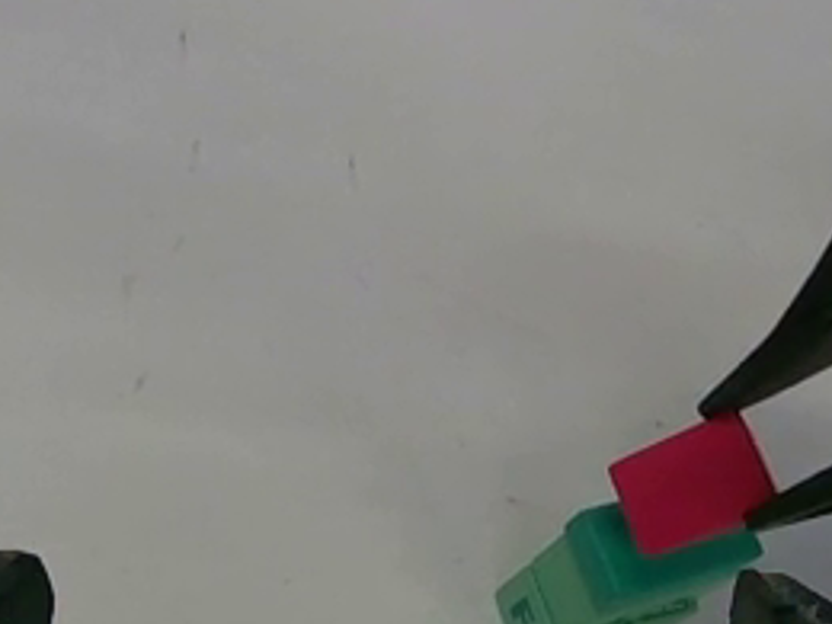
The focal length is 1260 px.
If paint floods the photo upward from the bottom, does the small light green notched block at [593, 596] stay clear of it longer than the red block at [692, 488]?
No
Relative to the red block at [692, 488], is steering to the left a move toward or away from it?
Away from
